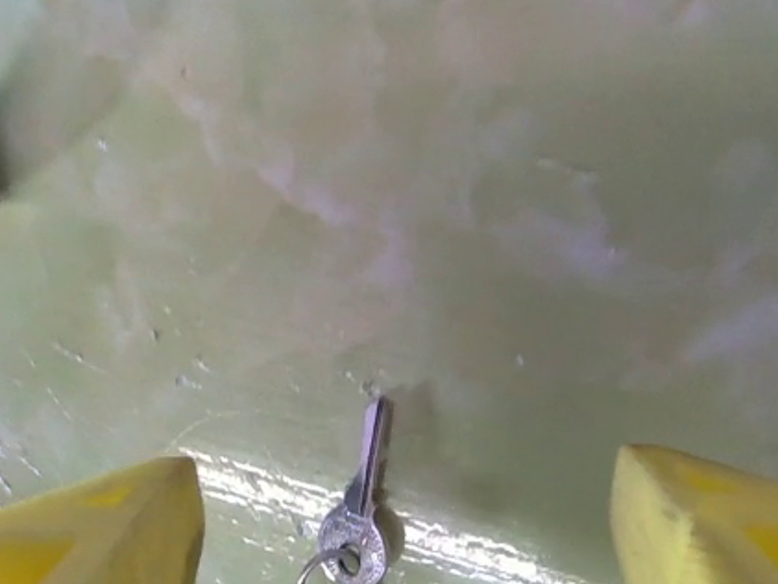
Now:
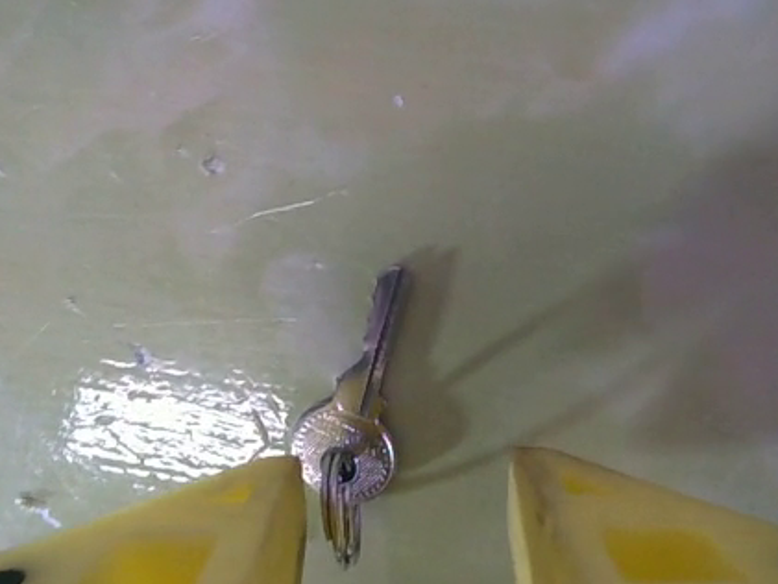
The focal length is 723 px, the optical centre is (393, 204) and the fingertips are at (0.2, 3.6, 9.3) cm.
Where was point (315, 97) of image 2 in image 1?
[454, 348]
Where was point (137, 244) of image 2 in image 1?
[307, 441]
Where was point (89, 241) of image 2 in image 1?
[270, 432]
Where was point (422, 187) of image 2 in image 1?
[533, 432]
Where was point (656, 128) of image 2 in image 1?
[726, 411]
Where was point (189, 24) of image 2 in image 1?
[361, 279]
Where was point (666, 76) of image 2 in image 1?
[735, 370]
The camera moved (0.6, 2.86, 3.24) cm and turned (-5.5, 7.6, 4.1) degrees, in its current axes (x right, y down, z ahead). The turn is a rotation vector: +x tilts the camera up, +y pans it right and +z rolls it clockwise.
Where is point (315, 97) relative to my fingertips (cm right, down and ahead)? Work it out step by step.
In image 1: (454, 348)
Lens distortion: small
Corrected for the turn = (454, 348) rotated by (5.5, -7.6, -4.1) degrees = (365, 275)
Shift in y = 275 - 97 = 178 px
Pixels from centre = 275 - 204 = 71 px
Depth = (focal length × move down - pixels from centre × move ahead) / shift = (723 × 2.86 - 71 × 3.24) / 178 = (2067.78 - 230.04) / 178 = 1837.74 / 178 = 10.3 cm
Right of the camera = (x - centre x) × depth / focal length = (315 - 393) × 10.3 / 723 = -1.1 cm
Down from the camera = (y - centre y) × depth / focal length = (97 - 204) × 10.3 / 723 = -1.5 cm
Offset = (right, down, depth) - fingertips = (-1.1, -1.5, 10.3) - (0.2, 3.6, 9.3) = (-1.3, -5.1, 1.0) cm
If I closed now, would that point be between the fingertips? no
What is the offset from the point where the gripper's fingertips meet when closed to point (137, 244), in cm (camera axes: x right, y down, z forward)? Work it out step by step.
In image 1: (307, 441)
Lens distortion: small
Corrected for the turn = (307, 441) rotated by (5.5, -7.6, -4.1) degrees = (226, 380)
Shift in y = 380 - 244 = 136 px
Pixels from centre = 380 - 204 = 176 px
Depth = (focal length × move down - pixels from centre × move ahead) / shift = (723 × 2.86 - 176 × 3.24) / 136 = (2067.78 - 570.24) / 136 = 1497.54 / 136 = 11.0 cm
Right of the camera = (x - centre x) × depth / focal length = (137 - 393) × 11.0 / 723 = -3.9 cm
Down from the camera = (y - centre y) × depth / focal length = (244 - 204) × 11.0 / 723 = 0.6 cm
Offset = (right, down, depth) - fingertips = (-3.9, 0.6, 11.0) - (0.2, 3.6, 9.3) = (-4.1, -3.0, 1.7) cm
If I closed now, would that point be between the fingertips? no
